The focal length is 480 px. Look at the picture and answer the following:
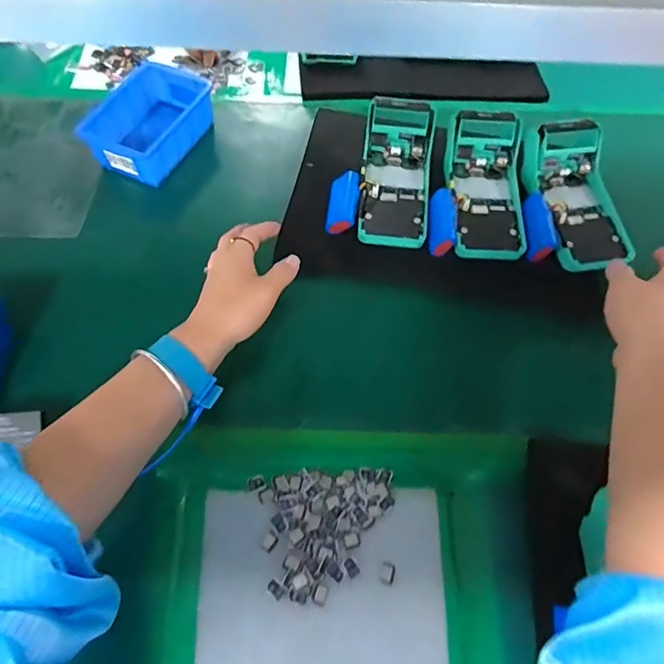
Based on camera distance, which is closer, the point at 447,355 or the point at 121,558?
the point at 121,558

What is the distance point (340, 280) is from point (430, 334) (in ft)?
0.359

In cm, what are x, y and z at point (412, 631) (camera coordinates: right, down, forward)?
(6.3, 23.4, 37.6)

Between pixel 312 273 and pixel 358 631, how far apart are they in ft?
1.067

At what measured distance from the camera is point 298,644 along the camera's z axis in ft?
1.211

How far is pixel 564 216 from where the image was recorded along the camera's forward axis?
529 mm

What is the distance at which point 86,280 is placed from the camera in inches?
20.34

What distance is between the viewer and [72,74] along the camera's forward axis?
2.271 ft

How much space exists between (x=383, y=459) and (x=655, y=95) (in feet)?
2.105

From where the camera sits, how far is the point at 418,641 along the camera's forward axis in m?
0.374

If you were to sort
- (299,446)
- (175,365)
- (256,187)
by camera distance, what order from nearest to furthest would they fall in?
(175,365), (299,446), (256,187)

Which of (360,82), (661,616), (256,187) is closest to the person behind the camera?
(661,616)

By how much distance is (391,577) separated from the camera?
39.3cm

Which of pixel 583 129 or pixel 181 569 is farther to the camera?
pixel 583 129

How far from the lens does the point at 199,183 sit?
59.8cm

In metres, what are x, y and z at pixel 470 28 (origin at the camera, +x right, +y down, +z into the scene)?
(0.044, -0.096, 0.153)

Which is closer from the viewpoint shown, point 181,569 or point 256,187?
point 181,569

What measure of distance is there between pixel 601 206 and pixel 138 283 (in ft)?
1.737

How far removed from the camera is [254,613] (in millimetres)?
376

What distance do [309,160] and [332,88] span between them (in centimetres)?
16.5

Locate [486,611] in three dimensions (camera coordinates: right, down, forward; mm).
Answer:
(123, 223, 386)

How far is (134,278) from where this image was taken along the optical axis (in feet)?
1.802

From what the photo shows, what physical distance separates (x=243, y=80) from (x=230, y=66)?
1.32 inches
